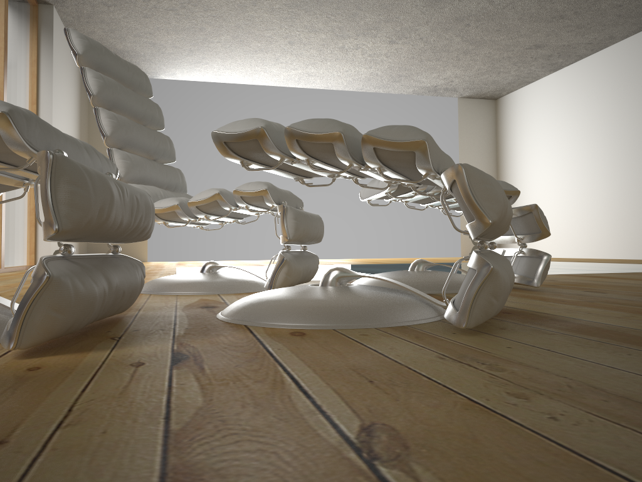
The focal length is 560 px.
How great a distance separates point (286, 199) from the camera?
2.10 m

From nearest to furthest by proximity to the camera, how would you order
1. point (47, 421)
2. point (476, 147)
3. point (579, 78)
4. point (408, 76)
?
point (47, 421) → point (579, 78) → point (408, 76) → point (476, 147)

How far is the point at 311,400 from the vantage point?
0.57 m

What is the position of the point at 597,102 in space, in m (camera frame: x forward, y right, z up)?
(6.60, 3.28, 1.44)

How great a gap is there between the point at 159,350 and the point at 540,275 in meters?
1.44

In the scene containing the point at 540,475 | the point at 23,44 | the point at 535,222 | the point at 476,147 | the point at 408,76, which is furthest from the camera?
the point at 476,147

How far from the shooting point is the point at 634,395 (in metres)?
0.57

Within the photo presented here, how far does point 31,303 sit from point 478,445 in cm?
65

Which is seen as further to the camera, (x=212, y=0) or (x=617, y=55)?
(x=617, y=55)

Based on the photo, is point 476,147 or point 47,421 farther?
point 476,147

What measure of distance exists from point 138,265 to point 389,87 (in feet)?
23.4

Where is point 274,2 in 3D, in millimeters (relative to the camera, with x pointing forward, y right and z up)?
(5176, -435, 2066)

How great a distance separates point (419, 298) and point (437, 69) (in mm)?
6457

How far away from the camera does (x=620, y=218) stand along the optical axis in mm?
6258

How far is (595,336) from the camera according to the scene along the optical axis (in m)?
0.94

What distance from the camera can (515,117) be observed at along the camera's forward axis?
8215mm

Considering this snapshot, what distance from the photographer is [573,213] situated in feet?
22.9

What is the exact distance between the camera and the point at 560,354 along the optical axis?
2.58 ft

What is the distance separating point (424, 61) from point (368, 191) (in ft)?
16.8

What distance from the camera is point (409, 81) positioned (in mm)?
7679

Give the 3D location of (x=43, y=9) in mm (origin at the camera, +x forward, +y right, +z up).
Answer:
(5165, -2578, 1998)

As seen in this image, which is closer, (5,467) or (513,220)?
(5,467)

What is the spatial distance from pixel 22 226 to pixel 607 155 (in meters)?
6.16
